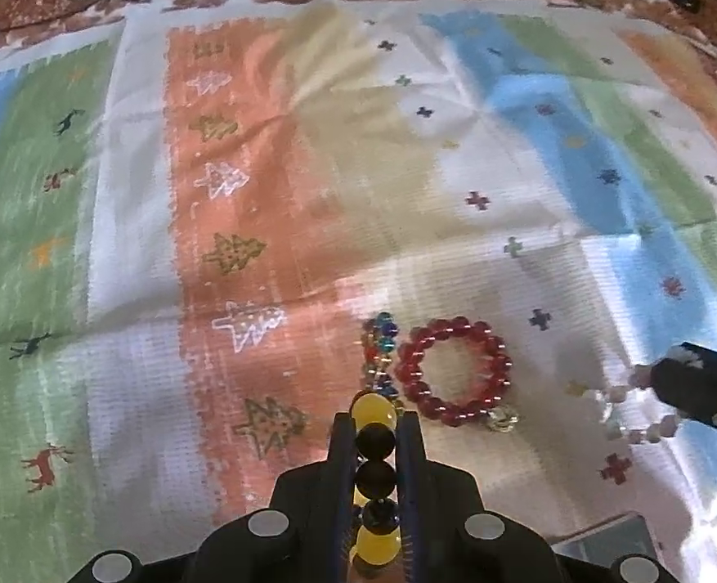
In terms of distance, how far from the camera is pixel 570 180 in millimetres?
413

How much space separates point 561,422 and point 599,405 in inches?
1.18

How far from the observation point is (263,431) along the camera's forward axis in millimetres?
270

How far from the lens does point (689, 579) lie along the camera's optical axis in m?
0.214

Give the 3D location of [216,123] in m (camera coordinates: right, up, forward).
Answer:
(-0.123, 0.146, 0.406)

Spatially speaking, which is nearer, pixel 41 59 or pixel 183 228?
pixel 183 228

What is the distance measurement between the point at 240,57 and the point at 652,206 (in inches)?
16.80

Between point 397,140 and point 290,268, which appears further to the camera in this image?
point 397,140

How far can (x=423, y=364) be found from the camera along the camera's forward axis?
1.000ft

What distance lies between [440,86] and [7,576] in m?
0.531

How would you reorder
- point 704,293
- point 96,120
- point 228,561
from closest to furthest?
1. point 228,561
2. point 704,293
3. point 96,120

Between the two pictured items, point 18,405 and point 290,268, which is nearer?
point 18,405

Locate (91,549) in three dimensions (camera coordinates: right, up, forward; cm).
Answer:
(-14.3, -13.4, 21.3)

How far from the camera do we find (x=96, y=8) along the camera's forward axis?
1.718ft

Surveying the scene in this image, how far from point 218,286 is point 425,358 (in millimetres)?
140

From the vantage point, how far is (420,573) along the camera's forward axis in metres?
0.065

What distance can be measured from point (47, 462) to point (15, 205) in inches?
8.69

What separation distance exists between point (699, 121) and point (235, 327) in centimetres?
63.3

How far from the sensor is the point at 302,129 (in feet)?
1.348

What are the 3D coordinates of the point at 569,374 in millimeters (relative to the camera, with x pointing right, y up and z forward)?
(137, -53, 302)

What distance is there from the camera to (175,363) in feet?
0.923

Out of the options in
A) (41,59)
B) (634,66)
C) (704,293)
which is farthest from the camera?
(634,66)

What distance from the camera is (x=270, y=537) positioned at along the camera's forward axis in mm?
71
